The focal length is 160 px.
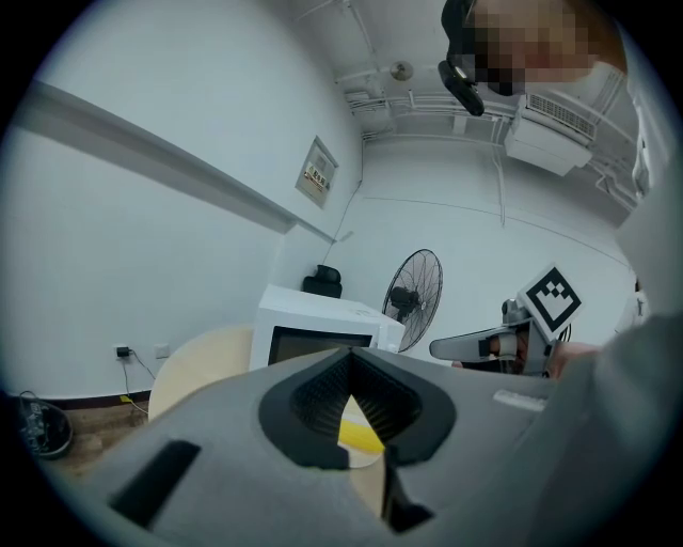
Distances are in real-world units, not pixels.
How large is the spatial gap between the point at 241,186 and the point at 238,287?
721mm

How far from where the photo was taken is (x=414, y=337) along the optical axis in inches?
45.13

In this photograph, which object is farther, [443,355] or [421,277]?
[421,277]

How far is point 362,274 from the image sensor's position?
177.6cm

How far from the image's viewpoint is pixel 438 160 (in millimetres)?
1585

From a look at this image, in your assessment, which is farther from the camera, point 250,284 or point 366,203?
point 366,203

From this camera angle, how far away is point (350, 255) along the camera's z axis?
1.873m

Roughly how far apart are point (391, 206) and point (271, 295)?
68.09 inches

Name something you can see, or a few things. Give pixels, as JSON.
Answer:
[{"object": "cob", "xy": [358, 434]}]

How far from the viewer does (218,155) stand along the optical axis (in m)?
0.613

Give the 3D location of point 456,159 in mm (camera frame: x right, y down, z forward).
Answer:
(1359, -1360, 1492)

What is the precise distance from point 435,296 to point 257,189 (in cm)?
145.7

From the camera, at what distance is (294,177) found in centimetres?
113.0

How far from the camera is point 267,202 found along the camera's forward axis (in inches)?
41.75

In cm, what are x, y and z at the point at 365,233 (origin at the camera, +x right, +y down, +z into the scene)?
(24.6, -44.3, 184.2)

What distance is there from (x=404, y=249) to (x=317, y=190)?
1066mm

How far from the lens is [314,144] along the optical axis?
1.244 m

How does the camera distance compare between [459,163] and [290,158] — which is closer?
[290,158]
